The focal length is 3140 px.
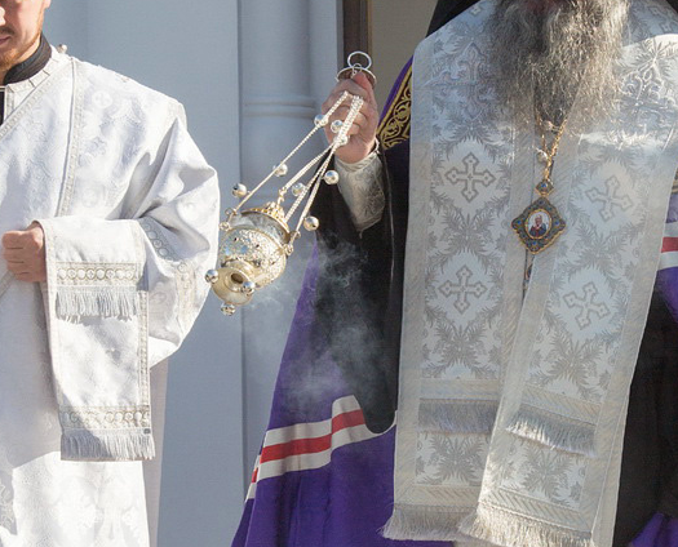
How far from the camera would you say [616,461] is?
4.89m

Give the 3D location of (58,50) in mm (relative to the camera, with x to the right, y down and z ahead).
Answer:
(-562, -447, 6300)

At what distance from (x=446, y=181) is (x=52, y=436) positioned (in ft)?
3.38

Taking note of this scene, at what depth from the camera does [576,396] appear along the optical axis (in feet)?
16.3

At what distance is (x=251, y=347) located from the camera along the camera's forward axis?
311 inches

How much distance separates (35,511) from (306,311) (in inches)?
27.8

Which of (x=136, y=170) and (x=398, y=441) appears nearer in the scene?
(x=398, y=441)

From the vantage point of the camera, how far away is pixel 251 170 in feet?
25.6

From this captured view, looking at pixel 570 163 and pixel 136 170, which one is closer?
pixel 570 163

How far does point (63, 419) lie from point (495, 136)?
39.2 inches

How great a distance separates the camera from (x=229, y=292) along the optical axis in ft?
13.9

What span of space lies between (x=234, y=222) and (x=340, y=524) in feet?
3.42

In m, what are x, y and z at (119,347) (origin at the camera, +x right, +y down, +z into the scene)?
(-0.41, 0.14, 5.83)

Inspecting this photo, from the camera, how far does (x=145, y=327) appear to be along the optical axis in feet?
19.4

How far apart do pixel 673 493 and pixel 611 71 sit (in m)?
0.71

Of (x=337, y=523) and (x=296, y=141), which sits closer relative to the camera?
(x=337, y=523)

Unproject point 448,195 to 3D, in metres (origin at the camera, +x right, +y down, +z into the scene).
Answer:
(0.18, -0.13, 5.19)

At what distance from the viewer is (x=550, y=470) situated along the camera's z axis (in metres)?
4.90

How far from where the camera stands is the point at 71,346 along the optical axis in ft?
18.8

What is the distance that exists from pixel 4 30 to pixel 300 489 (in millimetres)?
1141

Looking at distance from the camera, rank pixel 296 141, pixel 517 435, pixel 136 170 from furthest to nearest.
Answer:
pixel 296 141
pixel 136 170
pixel 517 435

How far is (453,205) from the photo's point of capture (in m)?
5.18

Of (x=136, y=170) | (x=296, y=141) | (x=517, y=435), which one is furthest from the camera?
(x=296, y=141)
